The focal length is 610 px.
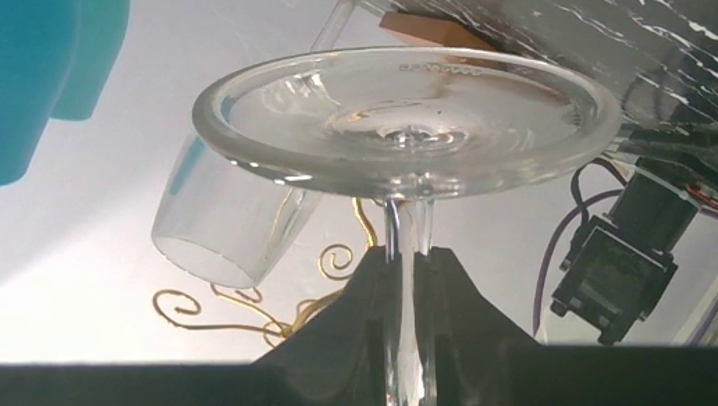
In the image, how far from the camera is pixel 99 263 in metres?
0.957

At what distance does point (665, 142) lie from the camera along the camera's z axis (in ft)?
1.391

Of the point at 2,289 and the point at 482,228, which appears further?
the point at 2,289

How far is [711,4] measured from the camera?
0.465ft

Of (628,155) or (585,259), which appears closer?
(585,259)

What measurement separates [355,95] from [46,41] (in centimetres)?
13.2

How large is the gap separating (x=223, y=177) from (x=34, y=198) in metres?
0.805

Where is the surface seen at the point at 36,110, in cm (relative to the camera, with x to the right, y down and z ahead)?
(-11.8, -3.5, 23.4)

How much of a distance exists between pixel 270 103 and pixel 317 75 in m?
0.018

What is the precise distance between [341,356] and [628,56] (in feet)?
0.683

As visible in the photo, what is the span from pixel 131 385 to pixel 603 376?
0.084 ft

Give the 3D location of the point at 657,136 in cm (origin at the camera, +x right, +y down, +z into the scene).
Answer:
(22.1, -4.9, 42.5)

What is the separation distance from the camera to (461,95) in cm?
14.7

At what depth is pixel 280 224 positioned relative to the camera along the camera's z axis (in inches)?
11.54

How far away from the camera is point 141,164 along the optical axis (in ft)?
3.032

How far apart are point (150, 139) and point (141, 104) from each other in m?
0.052

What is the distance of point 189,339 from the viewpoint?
3.121ft

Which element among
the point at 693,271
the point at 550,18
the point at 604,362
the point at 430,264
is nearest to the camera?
the point at 604,362

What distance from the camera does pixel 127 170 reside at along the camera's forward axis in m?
0.929

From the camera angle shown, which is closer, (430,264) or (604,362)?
(604,362)

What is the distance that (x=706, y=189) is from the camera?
42.6 centimetres

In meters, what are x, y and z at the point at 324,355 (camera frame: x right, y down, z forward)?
(-0.004, 0.020, 0.080)

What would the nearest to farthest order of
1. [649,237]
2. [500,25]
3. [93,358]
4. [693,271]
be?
[500,25] < [649,237] < [693,271] < [93,358]
